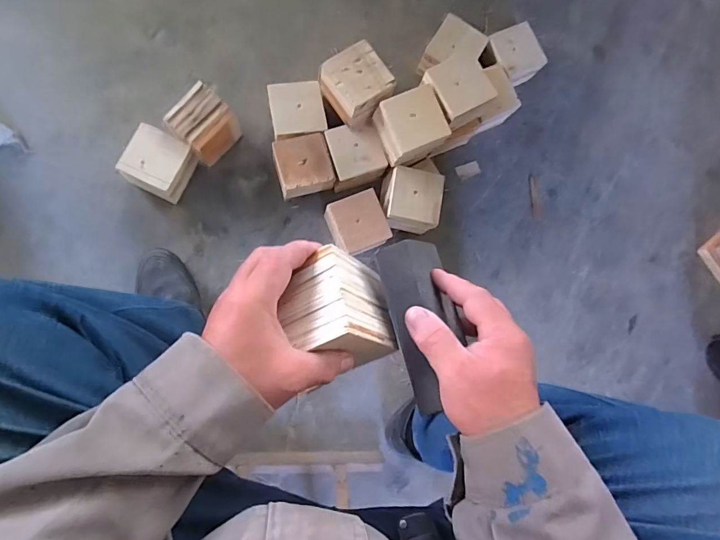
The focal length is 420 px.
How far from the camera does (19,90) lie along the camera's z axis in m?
0.77

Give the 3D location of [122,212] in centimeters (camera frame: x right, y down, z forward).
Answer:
(-42.9, -10.4, 73.9)

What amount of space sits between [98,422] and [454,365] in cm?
23.8

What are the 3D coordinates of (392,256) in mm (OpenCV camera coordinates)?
(27, -11, 365)

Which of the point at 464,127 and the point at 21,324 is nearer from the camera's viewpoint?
the point at 21,324

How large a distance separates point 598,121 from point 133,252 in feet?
3.10

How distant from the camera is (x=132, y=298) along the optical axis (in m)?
0.55

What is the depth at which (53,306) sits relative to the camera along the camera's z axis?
1.109ft

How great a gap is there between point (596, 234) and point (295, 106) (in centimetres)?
64.5

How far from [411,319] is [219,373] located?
15.3cm

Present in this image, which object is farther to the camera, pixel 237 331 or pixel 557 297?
pixel 557 297

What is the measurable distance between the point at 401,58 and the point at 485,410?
77.0 centimetres

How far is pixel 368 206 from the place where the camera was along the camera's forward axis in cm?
73.0

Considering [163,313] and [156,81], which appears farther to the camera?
[156,81]

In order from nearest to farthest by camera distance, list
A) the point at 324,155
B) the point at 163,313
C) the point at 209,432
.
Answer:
the point at 209,432
the point at 163,313
the point at 324,155

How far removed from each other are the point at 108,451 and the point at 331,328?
0.516ft

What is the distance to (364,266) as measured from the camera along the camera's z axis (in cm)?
37.5

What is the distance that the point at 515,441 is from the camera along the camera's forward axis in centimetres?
29.0

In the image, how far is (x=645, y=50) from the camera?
0.93 meters

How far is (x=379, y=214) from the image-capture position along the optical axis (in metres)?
0.73

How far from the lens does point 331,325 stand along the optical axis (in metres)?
0.31

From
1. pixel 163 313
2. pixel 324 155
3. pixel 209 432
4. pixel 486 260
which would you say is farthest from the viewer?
pixel 486 260

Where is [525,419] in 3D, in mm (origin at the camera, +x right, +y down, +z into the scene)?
(114, 103, 296)
